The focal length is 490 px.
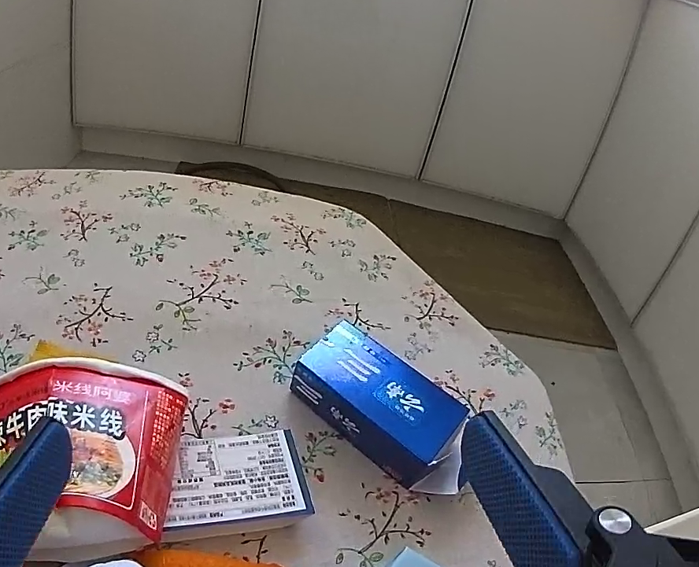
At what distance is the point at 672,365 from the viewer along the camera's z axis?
712mm

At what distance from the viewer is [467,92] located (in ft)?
3.096

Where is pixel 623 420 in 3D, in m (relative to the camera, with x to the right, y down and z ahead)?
(0.512, 0.243, 0.766)

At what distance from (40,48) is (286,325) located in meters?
0.785

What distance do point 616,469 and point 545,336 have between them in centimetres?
30.0

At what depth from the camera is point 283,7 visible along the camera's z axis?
32.17 inches

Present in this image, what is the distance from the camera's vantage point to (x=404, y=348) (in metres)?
0.380

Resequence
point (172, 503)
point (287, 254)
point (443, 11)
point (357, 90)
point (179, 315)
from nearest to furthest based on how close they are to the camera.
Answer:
point (172, 503)
point (179, 315)
point (287, 254)
point (443, 11)
point (357, 90)

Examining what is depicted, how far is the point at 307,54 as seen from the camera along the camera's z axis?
2.895ft

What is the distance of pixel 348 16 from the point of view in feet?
2.741

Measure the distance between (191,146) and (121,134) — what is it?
0.170m

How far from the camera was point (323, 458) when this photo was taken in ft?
0.935

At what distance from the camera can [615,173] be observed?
0.949 meters

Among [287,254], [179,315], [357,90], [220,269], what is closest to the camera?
[179,315]

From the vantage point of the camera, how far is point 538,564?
0.074m

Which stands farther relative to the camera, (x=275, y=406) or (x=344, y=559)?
(x=275, y=406)

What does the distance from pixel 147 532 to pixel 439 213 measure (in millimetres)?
1055

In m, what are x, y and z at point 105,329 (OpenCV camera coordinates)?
(-0.171, 0.033, 0.311)

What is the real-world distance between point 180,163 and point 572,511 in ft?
3.597

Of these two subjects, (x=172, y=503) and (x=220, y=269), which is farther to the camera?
(x=220, y=269)

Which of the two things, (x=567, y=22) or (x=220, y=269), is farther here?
(x=567, y=22)

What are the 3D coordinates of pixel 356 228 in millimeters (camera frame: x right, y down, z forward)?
(8, -56, 494)

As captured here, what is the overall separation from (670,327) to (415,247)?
0.545m
